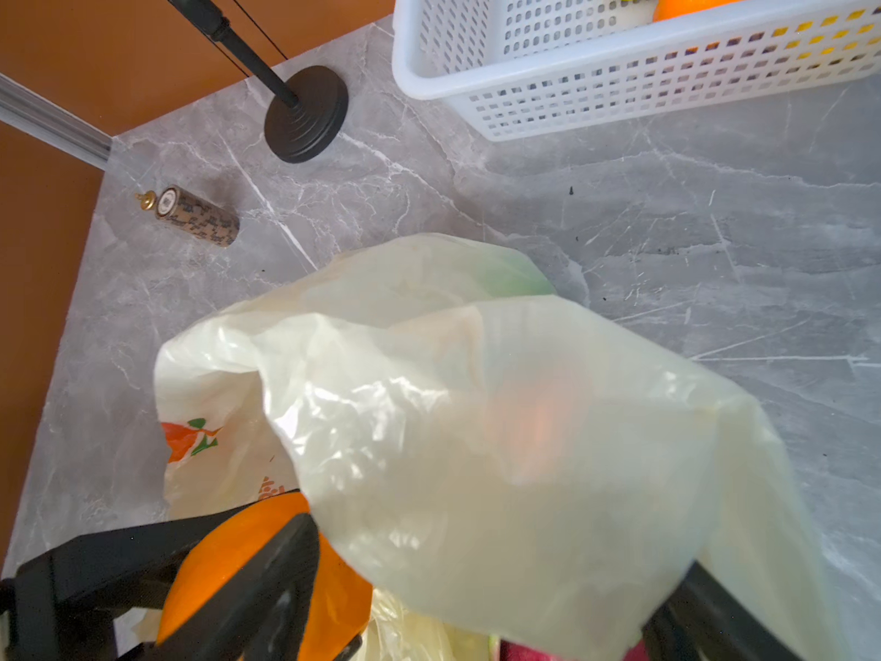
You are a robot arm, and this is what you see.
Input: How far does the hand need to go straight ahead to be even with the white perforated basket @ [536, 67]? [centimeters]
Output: Close to 19.3 cm.
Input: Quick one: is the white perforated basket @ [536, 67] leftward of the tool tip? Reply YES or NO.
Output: NO
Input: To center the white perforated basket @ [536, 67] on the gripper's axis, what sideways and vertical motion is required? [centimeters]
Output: It's 4.1 cm right and 11.3 cm up in the gripper's frame.
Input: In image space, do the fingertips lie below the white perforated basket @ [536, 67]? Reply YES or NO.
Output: YES.
